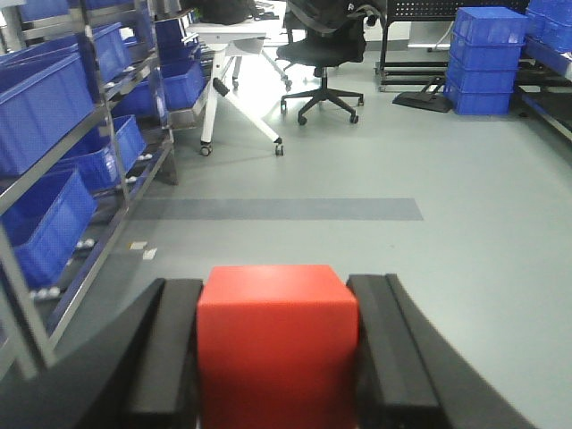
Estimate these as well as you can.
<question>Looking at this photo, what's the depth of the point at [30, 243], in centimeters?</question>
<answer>122.5 centimeters</answer>
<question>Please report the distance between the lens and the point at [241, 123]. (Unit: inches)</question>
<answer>119.4 inches</answer>
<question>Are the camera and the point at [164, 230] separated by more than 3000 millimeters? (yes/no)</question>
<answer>no</answer>
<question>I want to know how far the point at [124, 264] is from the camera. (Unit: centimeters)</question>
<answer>176.4 centimeters</answer>
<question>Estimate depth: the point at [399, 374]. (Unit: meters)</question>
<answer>0.074 meters</answer>
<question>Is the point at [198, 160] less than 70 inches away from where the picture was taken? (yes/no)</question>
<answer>no</answer>
